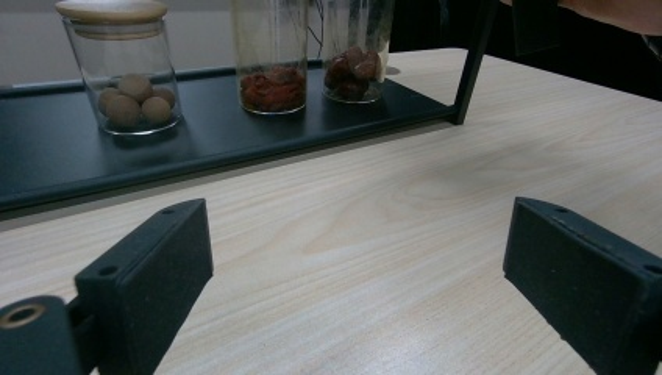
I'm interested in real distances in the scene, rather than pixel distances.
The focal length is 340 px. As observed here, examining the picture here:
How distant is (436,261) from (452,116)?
0.20 m

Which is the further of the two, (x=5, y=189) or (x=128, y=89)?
(x=128, y=89)

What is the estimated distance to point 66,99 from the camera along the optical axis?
0.31 m

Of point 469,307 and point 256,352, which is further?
point 469,307

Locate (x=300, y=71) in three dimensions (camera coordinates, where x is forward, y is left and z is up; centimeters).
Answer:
(30.2, 2.7, 10.4)

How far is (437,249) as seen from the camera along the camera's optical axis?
0.19m

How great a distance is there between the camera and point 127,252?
0.227 feet

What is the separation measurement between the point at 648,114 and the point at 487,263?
0.37 metres

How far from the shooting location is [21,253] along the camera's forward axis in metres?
0.17

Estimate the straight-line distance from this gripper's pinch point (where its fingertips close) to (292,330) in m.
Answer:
0.07

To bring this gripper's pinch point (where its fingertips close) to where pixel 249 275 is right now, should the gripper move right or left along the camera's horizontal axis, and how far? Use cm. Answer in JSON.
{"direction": "left", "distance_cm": 4.9}

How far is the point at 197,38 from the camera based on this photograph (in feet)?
4.71

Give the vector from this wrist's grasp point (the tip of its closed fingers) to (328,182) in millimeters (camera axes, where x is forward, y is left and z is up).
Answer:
(122, 11, 12)

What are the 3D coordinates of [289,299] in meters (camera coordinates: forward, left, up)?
(0.155, 0.019, -0.051)

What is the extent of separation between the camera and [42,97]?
0.31m

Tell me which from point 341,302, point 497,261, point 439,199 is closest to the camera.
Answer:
point 341,302

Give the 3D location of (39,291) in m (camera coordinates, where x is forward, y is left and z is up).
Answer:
(0.151, 0.131, -0.046)

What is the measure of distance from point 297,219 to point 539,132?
0.880 ft

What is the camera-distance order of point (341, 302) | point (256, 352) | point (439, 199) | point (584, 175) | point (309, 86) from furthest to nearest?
1. point (309, 86)
2. point (584, 175)
3. point (439, 199)
4. point (341, 302)
5. point (256, 352)

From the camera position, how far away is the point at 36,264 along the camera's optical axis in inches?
6.40

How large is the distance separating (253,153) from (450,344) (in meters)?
0.17

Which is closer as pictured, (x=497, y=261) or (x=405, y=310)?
(x=405, y=310)

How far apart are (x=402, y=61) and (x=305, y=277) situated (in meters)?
0.46

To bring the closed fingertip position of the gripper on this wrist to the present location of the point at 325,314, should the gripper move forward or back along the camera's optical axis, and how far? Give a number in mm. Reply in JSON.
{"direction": "forward", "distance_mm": 36}

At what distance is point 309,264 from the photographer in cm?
17.3

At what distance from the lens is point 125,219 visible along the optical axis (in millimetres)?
193

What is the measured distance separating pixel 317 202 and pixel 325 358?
10.2cm
